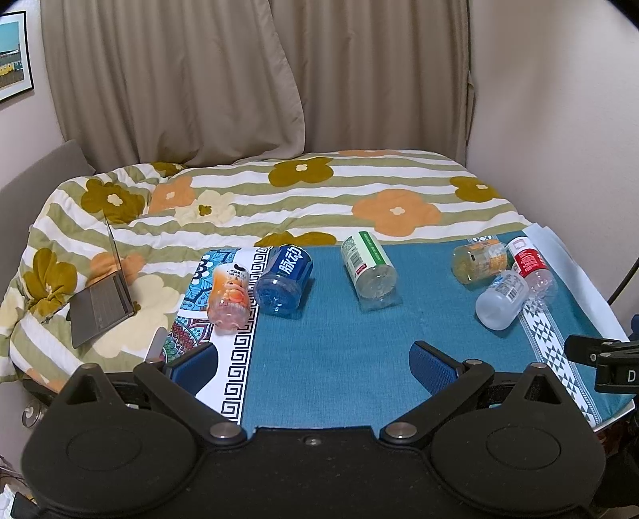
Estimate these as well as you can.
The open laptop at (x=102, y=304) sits 0.70 m from the camera.
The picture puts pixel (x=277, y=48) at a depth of 0.97 m.
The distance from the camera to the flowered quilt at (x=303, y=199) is 1.00 m.
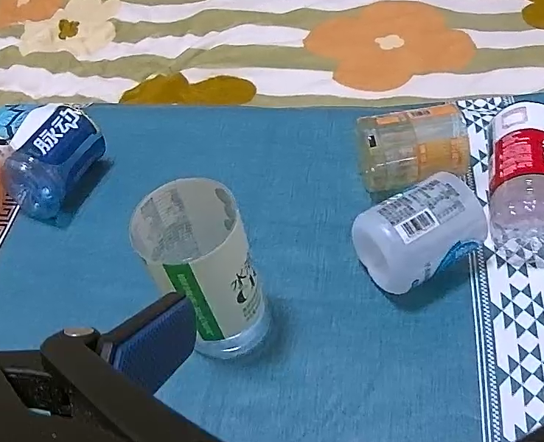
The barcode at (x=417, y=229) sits 0.33 m from the camera.
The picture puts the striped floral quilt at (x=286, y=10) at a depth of 0.98 m.
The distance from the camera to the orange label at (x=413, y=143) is 0.39 m.
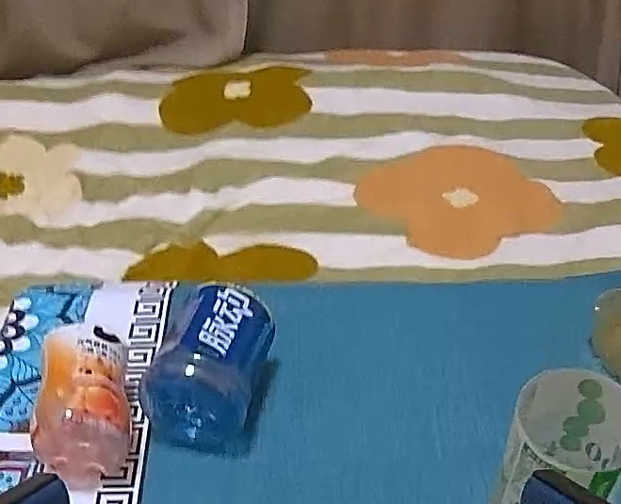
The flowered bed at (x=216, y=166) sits 1.04 m from the camera.
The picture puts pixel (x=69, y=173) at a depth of 1.05 m.
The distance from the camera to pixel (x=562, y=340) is 0.48 m.
